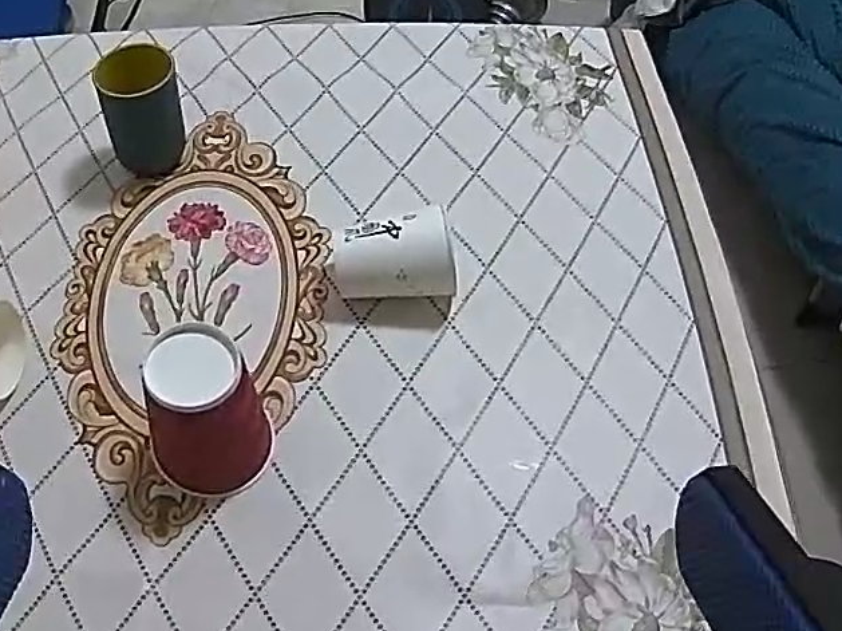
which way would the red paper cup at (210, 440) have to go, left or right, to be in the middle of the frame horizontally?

Right.

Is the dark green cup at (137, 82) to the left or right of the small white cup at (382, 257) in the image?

Left.

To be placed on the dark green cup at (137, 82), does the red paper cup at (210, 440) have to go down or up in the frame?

Up.

